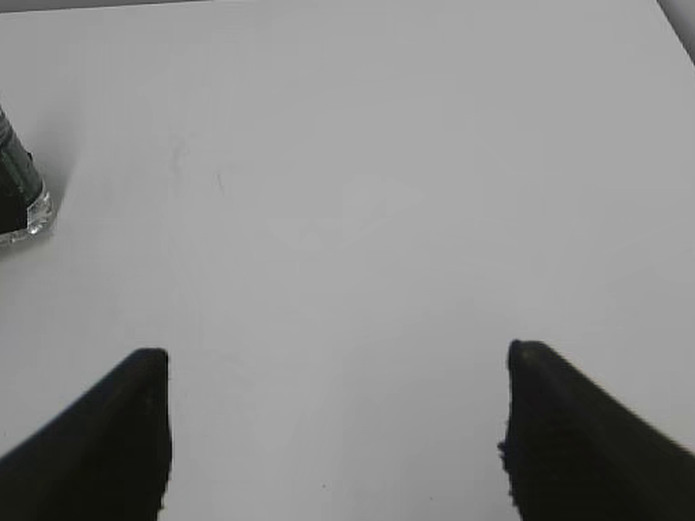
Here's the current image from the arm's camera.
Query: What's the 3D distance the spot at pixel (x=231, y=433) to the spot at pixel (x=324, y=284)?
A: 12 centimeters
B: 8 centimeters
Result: A
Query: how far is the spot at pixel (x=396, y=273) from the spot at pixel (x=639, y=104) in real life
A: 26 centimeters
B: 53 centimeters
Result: A
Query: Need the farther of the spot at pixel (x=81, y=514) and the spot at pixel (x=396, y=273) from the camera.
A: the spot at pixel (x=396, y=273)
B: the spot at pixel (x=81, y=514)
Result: A
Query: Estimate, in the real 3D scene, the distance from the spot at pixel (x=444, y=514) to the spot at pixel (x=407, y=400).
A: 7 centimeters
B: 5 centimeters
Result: A
